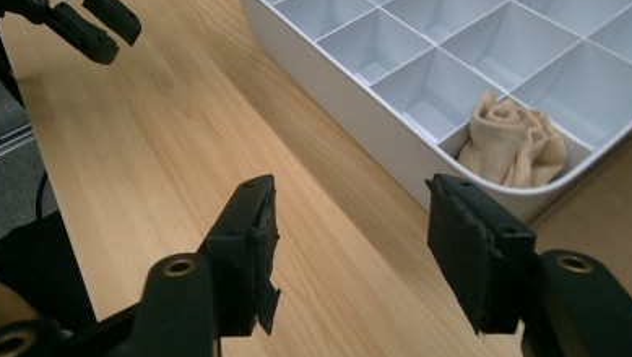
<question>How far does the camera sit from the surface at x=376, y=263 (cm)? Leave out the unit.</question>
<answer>23.3</answer>
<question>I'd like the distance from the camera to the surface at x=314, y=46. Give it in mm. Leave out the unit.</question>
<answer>227</answer>
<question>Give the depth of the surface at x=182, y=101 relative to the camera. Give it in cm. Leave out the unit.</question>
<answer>32.8</answer>
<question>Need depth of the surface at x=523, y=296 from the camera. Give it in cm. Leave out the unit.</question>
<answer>7.1</answer>
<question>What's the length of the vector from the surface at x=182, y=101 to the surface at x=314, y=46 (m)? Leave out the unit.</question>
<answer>0.159</answer>
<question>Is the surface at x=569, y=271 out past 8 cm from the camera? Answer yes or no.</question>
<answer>No.</answer>
